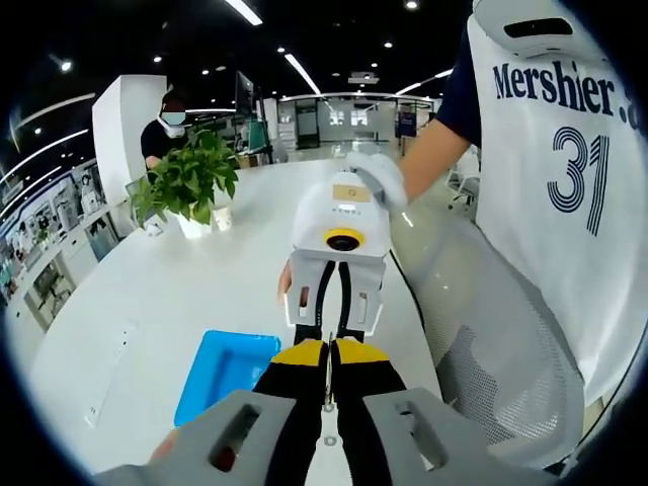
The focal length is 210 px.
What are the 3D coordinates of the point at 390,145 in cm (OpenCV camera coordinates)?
(169.5, -265.1, 509.5)

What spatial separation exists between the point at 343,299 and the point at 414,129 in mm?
6437

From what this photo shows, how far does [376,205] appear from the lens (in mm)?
140

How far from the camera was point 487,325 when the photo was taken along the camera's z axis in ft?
0.745

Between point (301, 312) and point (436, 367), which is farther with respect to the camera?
point (436, 367)

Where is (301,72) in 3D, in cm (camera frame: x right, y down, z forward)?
(-59.2, -399.0, 374.3)

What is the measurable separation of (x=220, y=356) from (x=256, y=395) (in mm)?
291

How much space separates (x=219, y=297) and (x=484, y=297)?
489 millimetres

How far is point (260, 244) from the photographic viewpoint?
576 mm

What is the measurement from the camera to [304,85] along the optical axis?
4.534 m

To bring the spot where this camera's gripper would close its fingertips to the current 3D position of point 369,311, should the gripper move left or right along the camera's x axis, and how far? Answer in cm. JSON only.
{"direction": "right", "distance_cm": 3.2}

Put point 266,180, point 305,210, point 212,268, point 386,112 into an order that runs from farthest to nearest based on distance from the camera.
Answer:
1. point 386,112
2. point 266,180
3. point 212,268
4. point 305,210

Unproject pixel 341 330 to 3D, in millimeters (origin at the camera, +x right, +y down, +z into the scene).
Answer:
(12, 69, 163)

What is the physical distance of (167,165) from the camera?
48.6 centimetres

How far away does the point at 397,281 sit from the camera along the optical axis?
0.414 metres

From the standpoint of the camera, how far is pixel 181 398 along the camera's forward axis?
16.7 centimetres

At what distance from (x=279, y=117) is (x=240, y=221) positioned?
18.562 feet

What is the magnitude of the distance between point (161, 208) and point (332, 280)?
0.573 metres

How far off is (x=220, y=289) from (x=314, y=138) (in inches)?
231.86

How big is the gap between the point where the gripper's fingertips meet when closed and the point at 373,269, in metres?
0.085

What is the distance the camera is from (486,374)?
0.192 metres

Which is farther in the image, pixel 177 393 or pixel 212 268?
pixel 212 268

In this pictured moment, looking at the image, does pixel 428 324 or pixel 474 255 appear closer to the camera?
pixel 474 255

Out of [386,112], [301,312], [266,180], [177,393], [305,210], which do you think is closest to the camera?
[305,210]

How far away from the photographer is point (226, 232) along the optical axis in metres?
0.655

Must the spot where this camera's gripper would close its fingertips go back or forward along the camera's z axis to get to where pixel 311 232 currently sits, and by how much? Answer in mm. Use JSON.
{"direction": "forward", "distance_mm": 27}

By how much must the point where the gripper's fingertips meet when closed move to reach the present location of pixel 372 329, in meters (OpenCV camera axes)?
(0.034, 0.011, 0.048)
